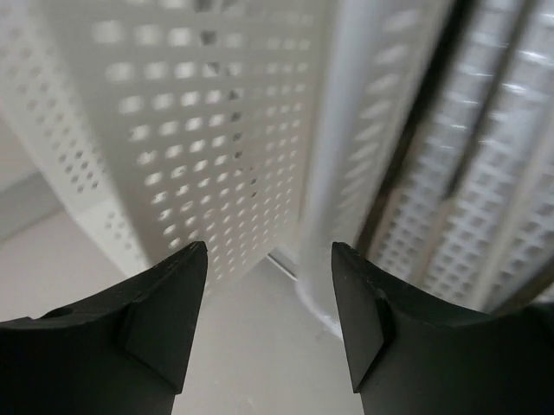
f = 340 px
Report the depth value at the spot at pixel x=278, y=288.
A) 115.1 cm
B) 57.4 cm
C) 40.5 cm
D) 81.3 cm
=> C
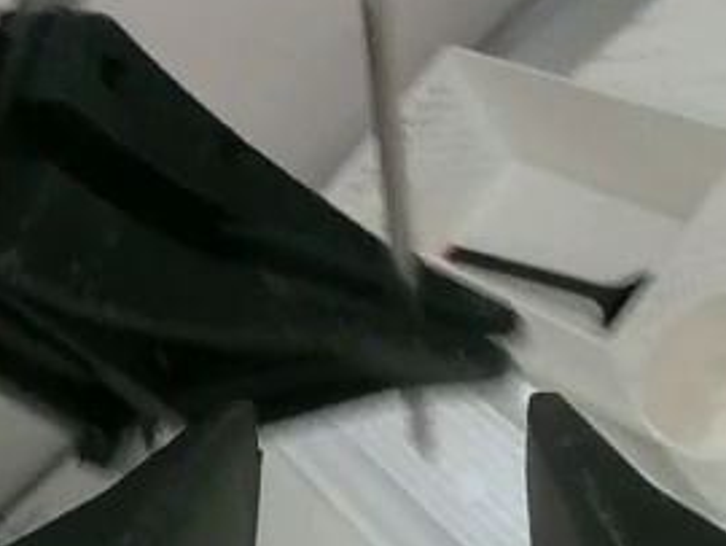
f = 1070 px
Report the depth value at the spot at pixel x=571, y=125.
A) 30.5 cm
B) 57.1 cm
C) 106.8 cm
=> B
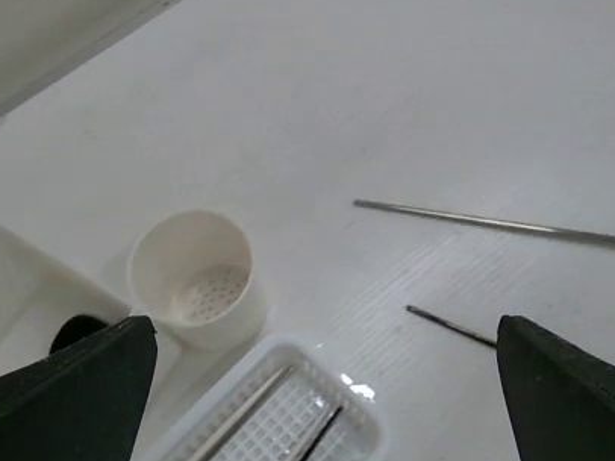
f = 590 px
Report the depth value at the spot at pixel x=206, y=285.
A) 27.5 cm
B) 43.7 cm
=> B
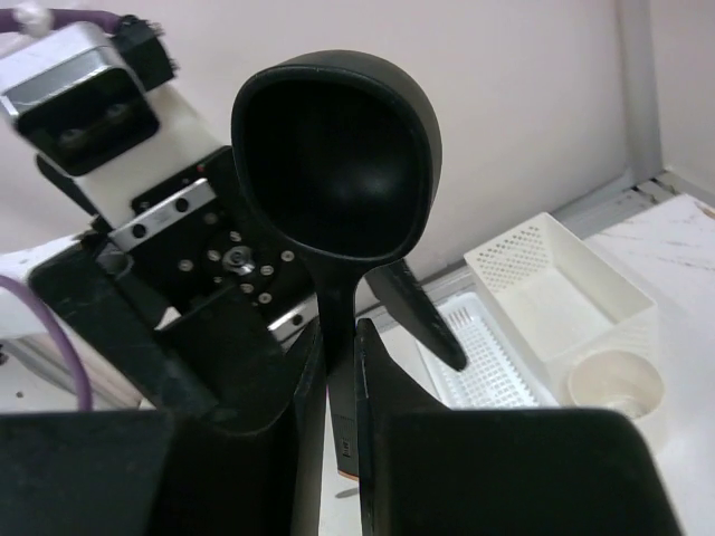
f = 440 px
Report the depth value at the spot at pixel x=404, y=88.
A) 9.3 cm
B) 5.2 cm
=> A
